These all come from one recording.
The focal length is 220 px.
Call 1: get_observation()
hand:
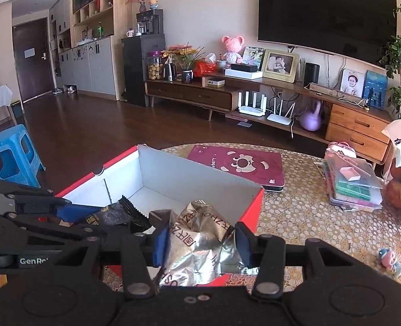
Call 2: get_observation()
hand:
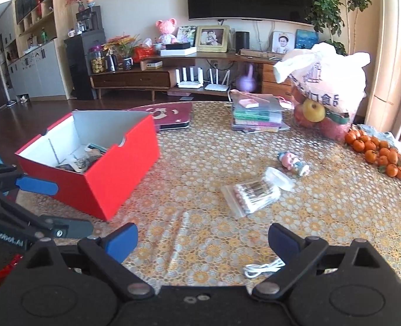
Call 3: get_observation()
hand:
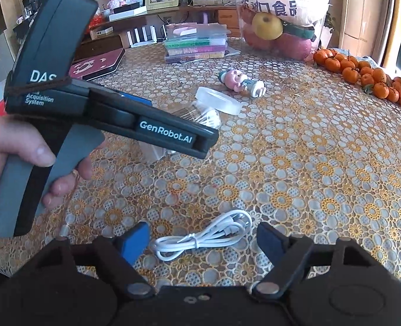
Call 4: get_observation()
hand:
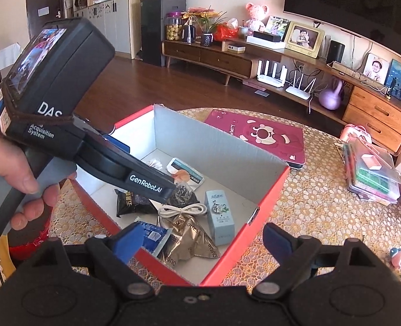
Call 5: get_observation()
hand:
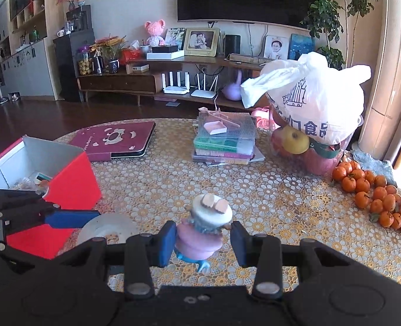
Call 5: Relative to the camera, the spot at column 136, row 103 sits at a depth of 2.2 meters.
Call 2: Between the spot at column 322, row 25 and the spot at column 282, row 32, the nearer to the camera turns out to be the spot at column 322, row 25.
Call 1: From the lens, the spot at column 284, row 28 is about 1.5 meters away.
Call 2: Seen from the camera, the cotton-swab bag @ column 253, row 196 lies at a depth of 0.4 meters.
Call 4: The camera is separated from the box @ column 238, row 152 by 0.3 meters.
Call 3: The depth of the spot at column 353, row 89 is 0.3 meters.
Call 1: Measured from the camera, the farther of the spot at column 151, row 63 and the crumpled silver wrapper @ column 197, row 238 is the spot at column 151, row 63.
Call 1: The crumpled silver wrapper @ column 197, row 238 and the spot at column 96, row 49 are 3.6 meters apart.
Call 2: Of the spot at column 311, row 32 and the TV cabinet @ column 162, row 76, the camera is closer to the spot at column 311, row 32.
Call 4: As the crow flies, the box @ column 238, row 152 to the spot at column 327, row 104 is 1.5 meters.
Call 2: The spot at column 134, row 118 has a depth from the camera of 0.5 meters.
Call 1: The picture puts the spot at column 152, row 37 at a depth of 2.2 meters.
